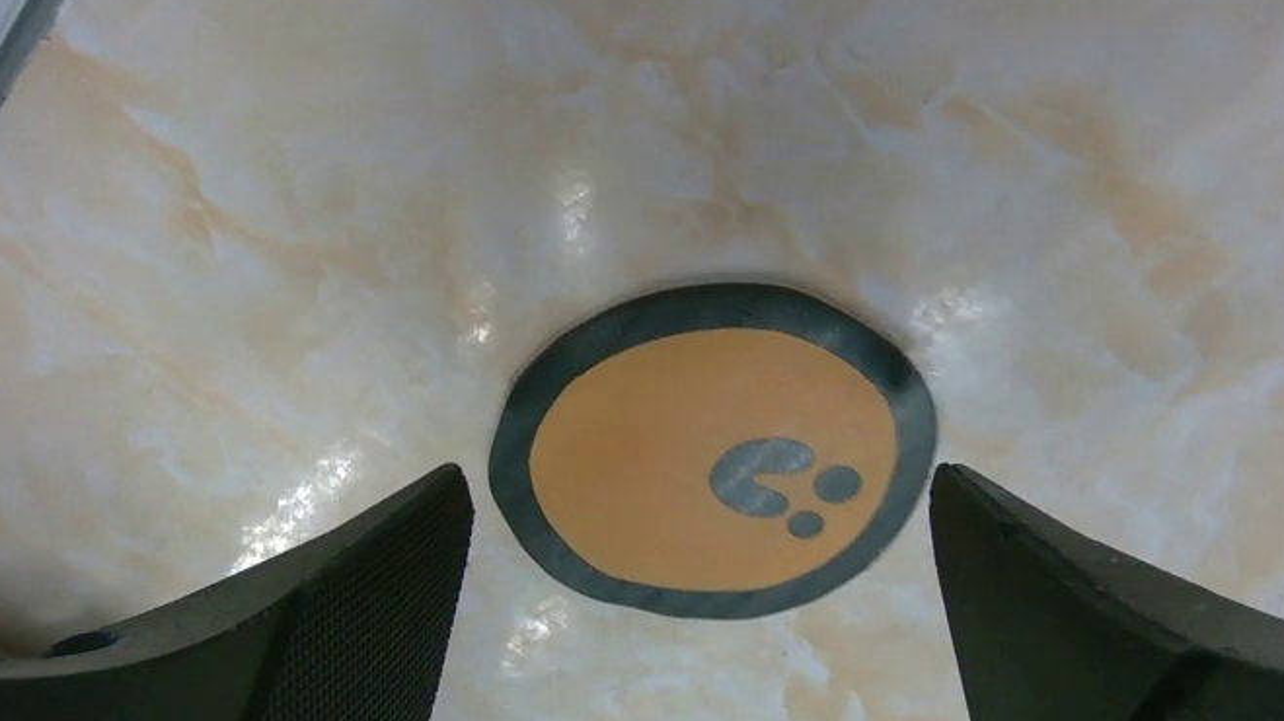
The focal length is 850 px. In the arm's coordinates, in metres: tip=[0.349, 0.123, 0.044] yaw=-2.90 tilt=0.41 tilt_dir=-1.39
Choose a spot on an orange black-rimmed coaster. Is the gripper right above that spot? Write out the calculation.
Orange black-rimmed coaster: pixel (717, 431)
Going straight down, the gripper lands at: (697, 422)
Gap right in the image ~ 0.005 m
Gap up in the image ~ -0.002 m
Image right, in the arm's axes = (cos(yaw), sin(yaw)) = (cos(-2.90), sin(-2.90)) = (-0.971, -0.239)
Image up, in the arm's axes = (-sin(yaw), cos(yaw)) = (0.239, -0.971)
Move = gap right * image right + gap up * image up = 0.005 * (-0.971, -0.239) + (-0.002) * (0.239, -0.971) = (-0.005, 0.001) m
New position = tip + move = (0.349, 0.123) + (-0.005, 0.001) = (0.344, 0.124) m
Length of the move = sqrt((-0.005)**2 + 0.001**2) = 0.005 m
Lined up (within 0.02 m)? 0.005 < 0.02, so yes
